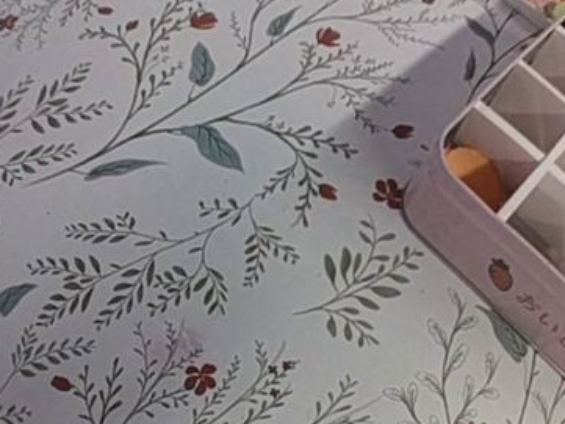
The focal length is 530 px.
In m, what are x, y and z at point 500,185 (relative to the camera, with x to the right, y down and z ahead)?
(0.098, -0.013, 0.227)

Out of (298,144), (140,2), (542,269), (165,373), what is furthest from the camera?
(140,2)

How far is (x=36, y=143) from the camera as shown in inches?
10.36

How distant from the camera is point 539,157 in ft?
0.72

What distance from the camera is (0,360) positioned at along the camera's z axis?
0.22 meters

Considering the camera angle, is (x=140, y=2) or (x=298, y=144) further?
(x=140, y=2)

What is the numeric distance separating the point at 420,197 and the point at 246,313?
0.09 m

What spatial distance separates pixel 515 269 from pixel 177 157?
0.17m

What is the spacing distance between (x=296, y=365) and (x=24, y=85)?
0.21 meters

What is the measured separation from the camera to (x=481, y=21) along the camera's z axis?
1.056 feet

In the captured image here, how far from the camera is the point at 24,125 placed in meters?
0.27

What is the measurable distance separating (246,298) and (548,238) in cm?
14.5

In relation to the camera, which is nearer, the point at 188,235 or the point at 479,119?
the point at 479,119

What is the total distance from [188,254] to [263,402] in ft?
0.25

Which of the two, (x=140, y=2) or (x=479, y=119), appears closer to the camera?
(x=479, y=119)

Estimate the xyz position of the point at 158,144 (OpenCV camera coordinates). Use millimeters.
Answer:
(-63, -35, 267)

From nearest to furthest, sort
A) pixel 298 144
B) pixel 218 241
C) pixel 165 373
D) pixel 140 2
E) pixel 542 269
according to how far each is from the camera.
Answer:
pixel 542 269, pixel 165 373, pixel 218 241, pixel 298 144, pixel 140 2

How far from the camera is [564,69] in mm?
265

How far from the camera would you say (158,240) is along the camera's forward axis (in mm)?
246

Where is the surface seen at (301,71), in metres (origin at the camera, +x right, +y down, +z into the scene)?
(0.010, -0.079, 0.291)

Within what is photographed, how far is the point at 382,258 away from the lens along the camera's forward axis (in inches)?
9.84

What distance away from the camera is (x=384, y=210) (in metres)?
0.26

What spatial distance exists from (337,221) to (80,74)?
0.17 meters
